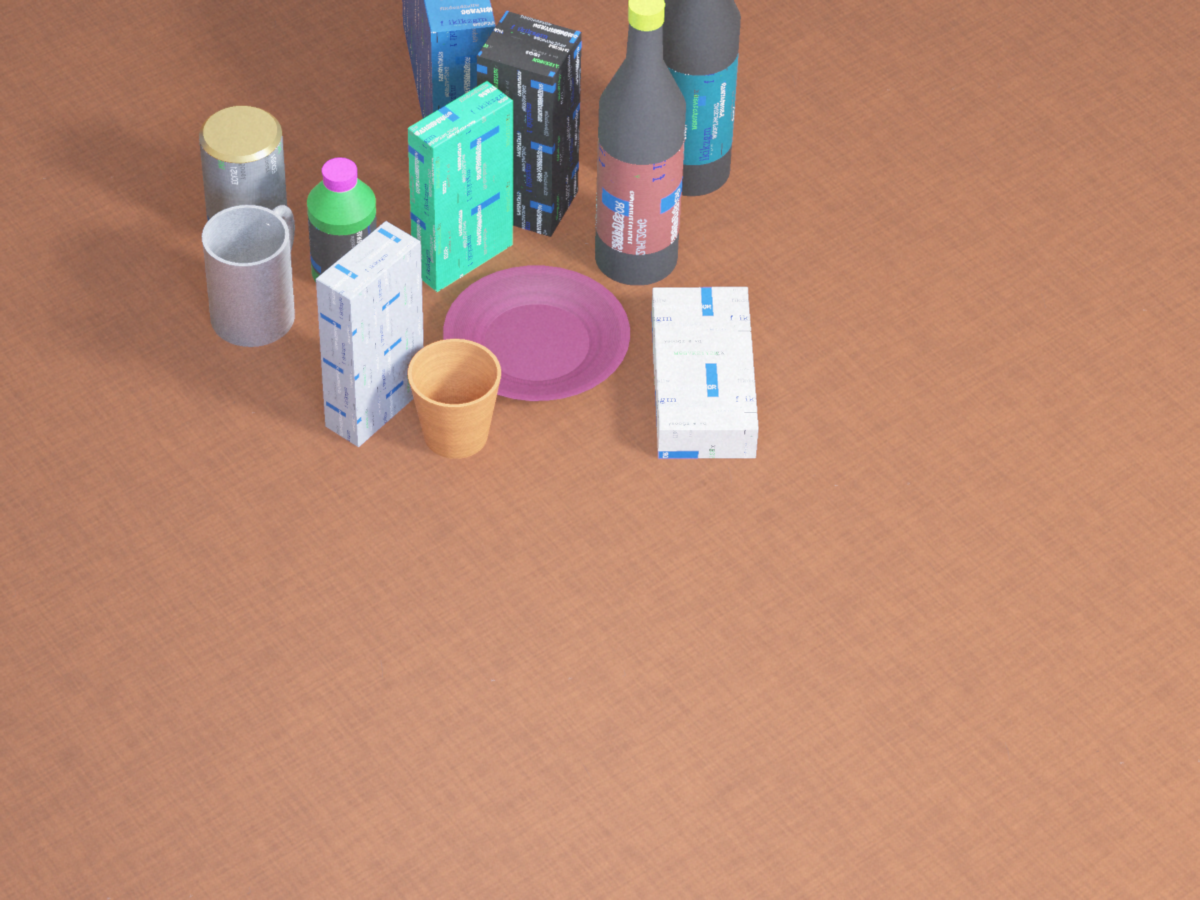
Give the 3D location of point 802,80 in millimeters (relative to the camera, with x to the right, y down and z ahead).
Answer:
(195, -356, 3116)

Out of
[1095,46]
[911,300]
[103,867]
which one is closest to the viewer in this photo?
[103,867]

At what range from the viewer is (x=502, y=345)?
9.415 feet

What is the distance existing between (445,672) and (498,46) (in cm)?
57.8

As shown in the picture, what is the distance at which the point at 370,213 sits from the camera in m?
2.859

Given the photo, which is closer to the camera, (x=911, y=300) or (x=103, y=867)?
(x=103, y=867)

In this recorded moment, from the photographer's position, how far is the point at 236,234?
286.1cm

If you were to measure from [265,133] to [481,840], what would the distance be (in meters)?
0.724

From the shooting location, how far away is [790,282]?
2935 millimetres

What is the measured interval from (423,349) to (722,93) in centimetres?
38.7

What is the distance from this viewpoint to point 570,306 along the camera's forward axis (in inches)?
114.17

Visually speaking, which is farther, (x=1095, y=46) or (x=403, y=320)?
(x=1095, y=46)

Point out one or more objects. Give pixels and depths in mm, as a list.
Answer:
- mug (250,273): 2799 mm

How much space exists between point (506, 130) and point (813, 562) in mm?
476

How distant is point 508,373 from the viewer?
112.10 inches

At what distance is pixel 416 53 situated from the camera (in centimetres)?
305.1

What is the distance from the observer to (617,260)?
9.548ft

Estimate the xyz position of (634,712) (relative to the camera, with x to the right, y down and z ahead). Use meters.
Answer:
(0.028, 0.212, 2.608)
